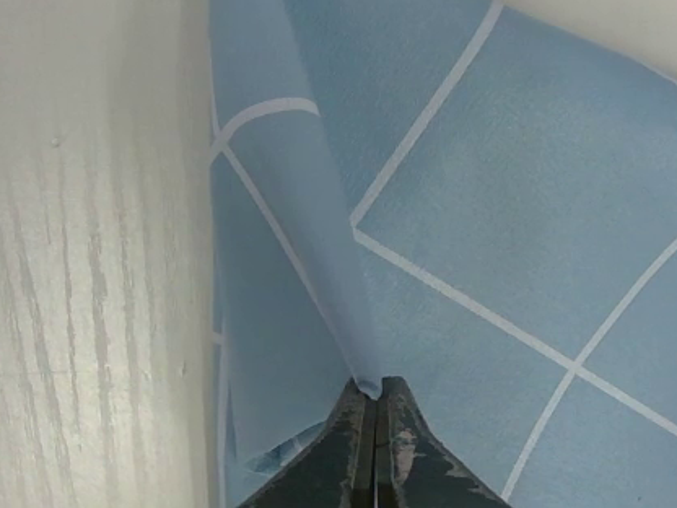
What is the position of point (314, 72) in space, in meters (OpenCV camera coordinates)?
(-0.005, -0.045, 0.178)

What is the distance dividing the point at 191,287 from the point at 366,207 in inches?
1.99

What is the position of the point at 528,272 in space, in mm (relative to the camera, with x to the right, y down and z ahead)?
(54, 5, 196)

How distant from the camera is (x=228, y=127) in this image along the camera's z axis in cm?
17.5

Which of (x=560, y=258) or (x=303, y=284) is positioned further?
(x=560, y=258)

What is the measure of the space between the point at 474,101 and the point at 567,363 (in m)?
0.082

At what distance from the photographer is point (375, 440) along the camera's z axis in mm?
103

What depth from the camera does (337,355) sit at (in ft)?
0.568

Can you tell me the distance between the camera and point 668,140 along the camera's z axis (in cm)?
19.3

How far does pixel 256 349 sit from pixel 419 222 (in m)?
0.055

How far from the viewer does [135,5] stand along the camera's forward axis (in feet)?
0.571

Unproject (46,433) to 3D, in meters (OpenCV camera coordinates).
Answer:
(-0.077, 0.048, 0.187)

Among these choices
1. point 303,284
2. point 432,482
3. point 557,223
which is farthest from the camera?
point 557,223

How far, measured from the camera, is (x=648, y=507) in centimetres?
21.5

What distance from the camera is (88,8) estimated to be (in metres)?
0.173

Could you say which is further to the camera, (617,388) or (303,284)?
(617,388)

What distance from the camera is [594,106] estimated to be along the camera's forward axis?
18.8cm

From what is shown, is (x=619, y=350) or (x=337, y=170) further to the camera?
(x=619, y=350)

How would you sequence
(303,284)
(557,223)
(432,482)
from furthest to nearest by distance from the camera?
(557,223) → (303,284) → (432,482)

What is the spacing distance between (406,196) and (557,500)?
0.107m

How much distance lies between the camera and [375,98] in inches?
7.13

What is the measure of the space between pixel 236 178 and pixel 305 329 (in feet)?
0.134
